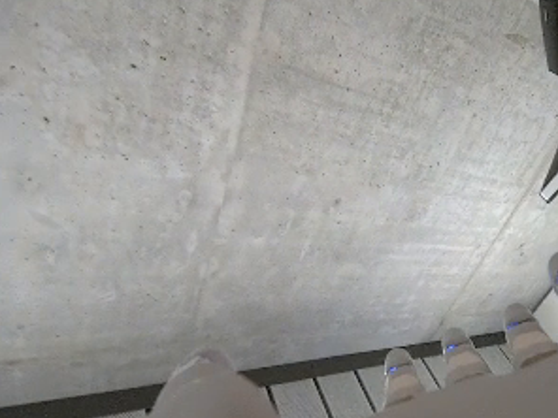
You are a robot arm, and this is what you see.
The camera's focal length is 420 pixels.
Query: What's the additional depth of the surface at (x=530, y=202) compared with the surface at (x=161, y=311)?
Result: 28.0 centimeters
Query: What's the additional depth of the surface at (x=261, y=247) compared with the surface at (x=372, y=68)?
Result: 18.2 centimeters
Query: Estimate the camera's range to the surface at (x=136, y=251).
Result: 112.0 centimeters
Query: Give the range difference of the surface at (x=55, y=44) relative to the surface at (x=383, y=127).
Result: -27.0 centimeters
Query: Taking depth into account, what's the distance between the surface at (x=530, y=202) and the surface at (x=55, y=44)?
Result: 153.2 centimeters
